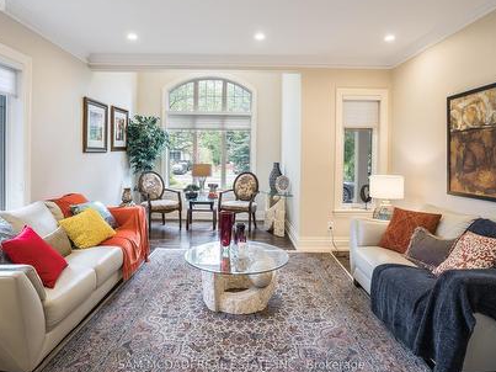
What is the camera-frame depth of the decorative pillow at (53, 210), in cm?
309.0
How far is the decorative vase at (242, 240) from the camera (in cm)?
291.2
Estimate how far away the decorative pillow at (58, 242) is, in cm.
273.1
